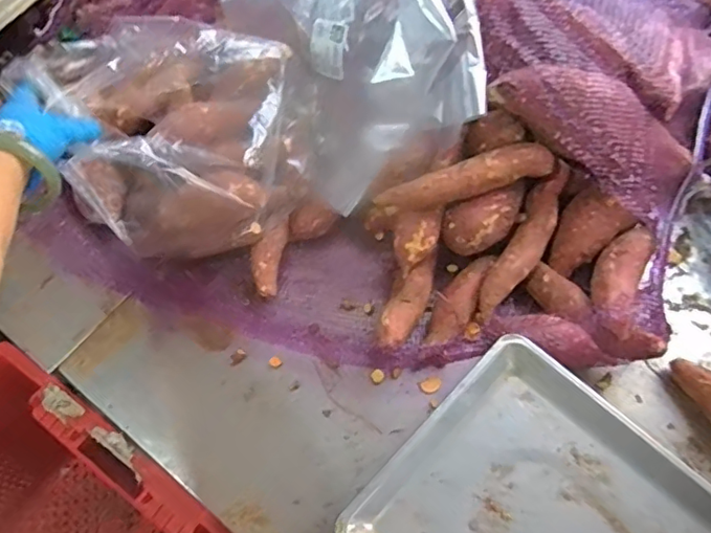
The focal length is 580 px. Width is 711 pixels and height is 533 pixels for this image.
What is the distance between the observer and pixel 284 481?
562mm

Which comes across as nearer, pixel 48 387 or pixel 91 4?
pixel 48 387

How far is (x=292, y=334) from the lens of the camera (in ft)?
2.05

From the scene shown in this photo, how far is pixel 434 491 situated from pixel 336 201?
0.31 metres

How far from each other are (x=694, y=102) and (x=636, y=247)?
16.7 cm

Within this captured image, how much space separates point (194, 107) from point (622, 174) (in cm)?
44.0

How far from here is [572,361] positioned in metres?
0.58

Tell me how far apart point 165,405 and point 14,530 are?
1.542ft

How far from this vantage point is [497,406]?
1.679 feet

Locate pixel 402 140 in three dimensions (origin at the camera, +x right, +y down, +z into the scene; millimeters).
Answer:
(47, -130, 628)

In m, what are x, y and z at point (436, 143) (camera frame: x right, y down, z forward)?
(0.082, -0.127, 0.630)

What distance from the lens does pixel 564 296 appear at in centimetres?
62.4

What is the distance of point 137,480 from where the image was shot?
59.9cm

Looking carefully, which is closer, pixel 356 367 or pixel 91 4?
pixel 356 367

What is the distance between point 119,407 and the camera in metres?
0.59

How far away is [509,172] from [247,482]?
0.41 metres

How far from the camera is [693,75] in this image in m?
0.65

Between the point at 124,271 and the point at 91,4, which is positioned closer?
the point at 124,271

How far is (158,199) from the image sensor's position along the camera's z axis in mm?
615

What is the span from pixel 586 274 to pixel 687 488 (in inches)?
10.14

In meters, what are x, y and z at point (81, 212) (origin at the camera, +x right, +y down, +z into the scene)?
(-0.323, -0.064, 0.665)
